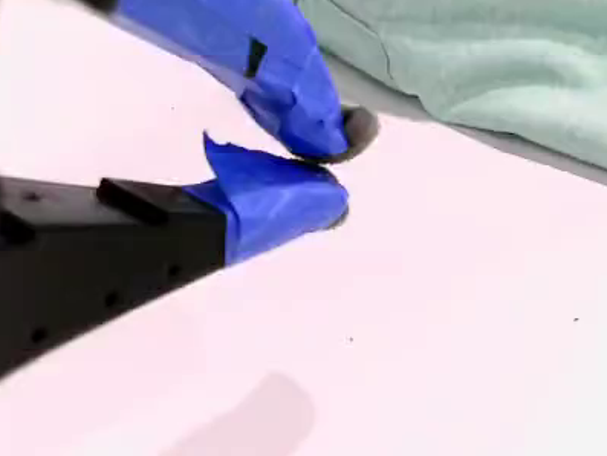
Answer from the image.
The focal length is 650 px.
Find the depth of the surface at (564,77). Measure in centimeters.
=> 22.5 cm
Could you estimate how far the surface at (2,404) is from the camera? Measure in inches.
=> 6.4 in
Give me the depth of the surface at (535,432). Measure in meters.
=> 0.140 m
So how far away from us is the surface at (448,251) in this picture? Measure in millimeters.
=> 187 mm
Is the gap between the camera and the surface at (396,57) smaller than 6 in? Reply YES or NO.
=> NO
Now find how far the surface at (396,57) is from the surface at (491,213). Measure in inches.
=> 3.5 in
